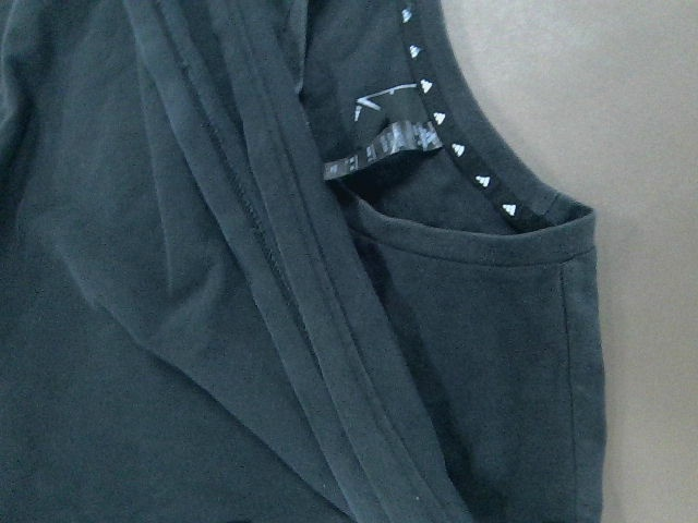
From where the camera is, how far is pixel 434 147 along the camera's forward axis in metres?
0.24

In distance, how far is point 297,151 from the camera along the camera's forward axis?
26.3 centimetres

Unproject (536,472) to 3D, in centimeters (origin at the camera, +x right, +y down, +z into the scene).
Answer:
(8.2, 9.4, 22.4)

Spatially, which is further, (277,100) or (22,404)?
(22,404)

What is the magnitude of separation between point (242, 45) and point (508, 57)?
143mm

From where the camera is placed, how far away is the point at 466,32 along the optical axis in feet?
0.83

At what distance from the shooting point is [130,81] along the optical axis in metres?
0.30

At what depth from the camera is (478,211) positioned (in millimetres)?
242

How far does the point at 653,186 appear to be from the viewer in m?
0.23

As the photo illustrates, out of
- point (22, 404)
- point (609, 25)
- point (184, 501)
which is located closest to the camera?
point (609, 25)

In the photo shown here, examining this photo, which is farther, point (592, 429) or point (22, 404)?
point (22, 404)

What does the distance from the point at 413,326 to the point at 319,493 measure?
0.09m

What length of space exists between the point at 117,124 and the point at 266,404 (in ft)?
0.61

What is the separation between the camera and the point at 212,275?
0.879 feet

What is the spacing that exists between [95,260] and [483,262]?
218 mm

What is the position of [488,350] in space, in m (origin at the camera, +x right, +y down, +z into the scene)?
(0.063, 0.042, 0.233)

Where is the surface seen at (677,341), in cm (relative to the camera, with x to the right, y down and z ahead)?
(14.1, 3.5, 21.6)

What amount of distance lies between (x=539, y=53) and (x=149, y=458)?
0.28 m

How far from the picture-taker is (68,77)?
12.26 inches

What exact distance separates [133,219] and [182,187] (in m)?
0.04

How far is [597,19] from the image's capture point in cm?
23.8

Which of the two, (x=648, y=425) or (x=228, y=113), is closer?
(x=648, y=425)

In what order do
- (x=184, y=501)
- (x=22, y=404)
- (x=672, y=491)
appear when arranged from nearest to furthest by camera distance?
(x=672, y=491)
(x=184, y=501)
(x=22, y=404)
